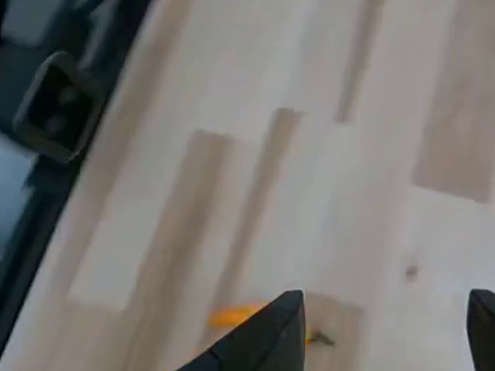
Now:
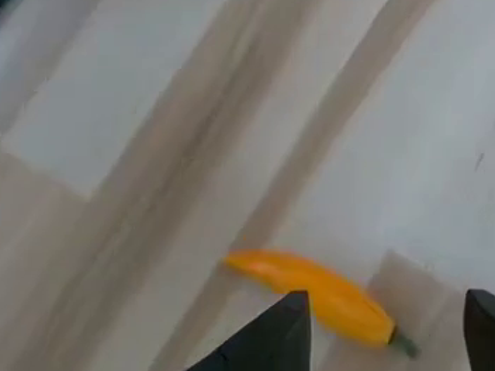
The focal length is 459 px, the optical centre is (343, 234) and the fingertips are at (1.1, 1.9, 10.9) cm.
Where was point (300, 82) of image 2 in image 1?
[224, 210]
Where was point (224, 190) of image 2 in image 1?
[198, 280]
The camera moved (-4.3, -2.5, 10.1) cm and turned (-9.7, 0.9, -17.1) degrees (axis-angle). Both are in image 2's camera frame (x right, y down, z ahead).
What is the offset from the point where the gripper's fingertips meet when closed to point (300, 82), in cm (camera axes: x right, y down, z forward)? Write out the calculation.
Match in image 1: (224, 210)
Lens distortion: small
Without the rotation = (224, 210) rotated by (9.7, -0.9, 17.1) degrees = (237, 95)
Shift in x = 237 - 300 = -63 px
Pixels from centre = 237 - 343 = -106 px
Depth = (focal length · move right - pixels from centre · move ahead) / shift = (459 · (-4.3) - (-106) · 10.1) / (-63) = (-1973.7 - (-1070.6)) / (-63) = -903.1 / (-63) = 14.3 cm
Right of the camera = (x - centre x) · depth / focal length = (300 - 343) · 14.3 / 459 = -1.3 cm
Down from the camera = (y - centre y) · depth / focal length = (82 - 234) · 14.3 / 459 = -4.7 cm
From the fingertips = (right, down, depth) - fingertips = (-1.3, -4.7, 14.3) - (1.1, 1.9, 10.9) = (-2.4, -6.6, 3.4) cm
Between the fingers? no
